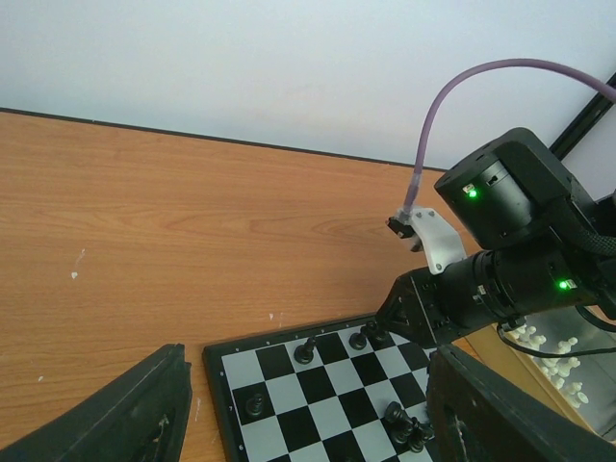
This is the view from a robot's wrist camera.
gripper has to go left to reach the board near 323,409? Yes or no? No
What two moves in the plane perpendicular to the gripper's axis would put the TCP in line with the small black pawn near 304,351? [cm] Left by 0.4 centimeters and down by 18.9 centimeters
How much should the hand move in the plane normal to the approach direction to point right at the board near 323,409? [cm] Right by 1.4 centimeters and down by 21.9 centimeters
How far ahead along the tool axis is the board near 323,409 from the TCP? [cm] 17.2 centimeters
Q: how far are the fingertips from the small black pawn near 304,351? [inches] 11.2 inches
